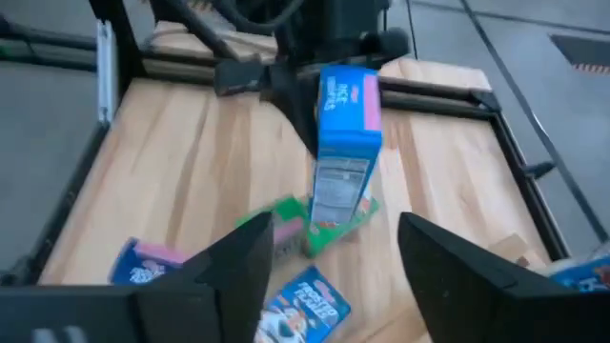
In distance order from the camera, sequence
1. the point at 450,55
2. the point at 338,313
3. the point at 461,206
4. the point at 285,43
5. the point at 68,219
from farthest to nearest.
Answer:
the point at 450,55 > the point at 461,206 > the point at 68,219 > the point at 338,313 > the point at 285,43

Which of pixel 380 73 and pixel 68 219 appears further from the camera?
pixel 380 73

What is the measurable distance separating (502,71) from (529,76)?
0.750ft

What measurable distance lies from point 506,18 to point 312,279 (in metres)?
3.425

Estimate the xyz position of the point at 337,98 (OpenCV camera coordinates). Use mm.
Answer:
(22, -53, 219)

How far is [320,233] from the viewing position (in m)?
0.411

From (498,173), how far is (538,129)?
6.131 ft

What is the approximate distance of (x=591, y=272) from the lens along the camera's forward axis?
0.194 m

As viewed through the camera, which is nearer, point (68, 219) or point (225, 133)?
point (68, 219)

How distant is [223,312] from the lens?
0.196ft

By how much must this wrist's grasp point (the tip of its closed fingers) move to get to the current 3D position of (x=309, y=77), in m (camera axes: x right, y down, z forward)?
(-0.008, -0.099, 0.150)

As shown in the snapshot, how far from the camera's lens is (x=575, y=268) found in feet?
0.664

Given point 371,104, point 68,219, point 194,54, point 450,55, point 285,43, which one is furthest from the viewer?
point 450,55

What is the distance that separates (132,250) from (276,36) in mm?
230

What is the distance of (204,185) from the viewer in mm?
465

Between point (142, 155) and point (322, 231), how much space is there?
0.987 feet

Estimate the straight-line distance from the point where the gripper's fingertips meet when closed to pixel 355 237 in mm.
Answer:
362

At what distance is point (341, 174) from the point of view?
0.742ft

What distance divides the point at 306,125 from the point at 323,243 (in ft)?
0.648

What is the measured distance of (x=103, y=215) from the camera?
0.414m

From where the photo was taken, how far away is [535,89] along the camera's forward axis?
225.8 centimetres

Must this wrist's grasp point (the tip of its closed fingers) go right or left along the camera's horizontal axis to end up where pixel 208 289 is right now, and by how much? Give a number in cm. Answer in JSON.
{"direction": "left", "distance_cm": 2.9}

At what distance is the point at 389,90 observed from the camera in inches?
25.53

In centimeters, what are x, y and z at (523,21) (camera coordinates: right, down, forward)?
(201.3, -140.6, 282.9)

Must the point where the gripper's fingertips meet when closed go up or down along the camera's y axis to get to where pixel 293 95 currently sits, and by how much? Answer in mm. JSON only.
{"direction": "up", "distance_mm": 83}

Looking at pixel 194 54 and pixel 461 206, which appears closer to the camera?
pixel 461 206

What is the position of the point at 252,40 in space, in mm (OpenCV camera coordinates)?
(-112, -271, 628)
